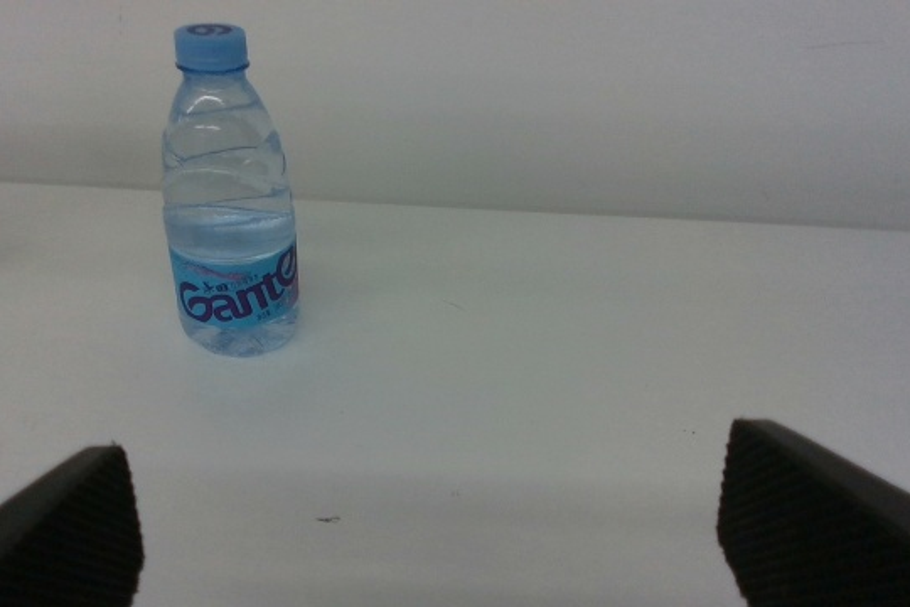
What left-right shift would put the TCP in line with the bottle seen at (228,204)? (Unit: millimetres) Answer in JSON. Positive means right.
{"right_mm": -90}
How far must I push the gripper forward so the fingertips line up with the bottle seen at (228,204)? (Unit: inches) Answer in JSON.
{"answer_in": 10.2}
